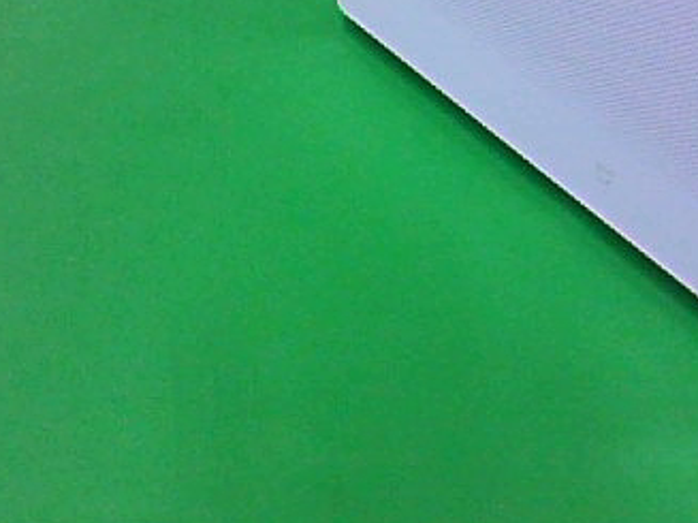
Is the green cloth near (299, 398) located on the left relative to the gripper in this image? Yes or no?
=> yes
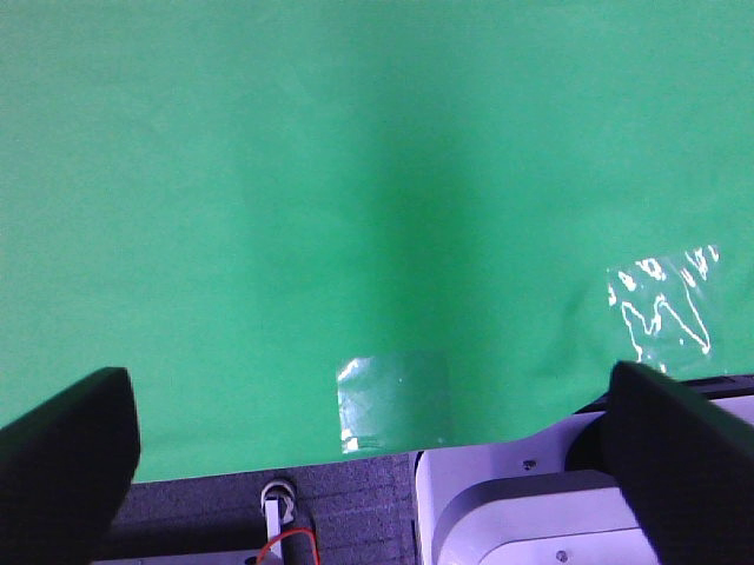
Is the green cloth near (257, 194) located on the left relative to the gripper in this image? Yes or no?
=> yes
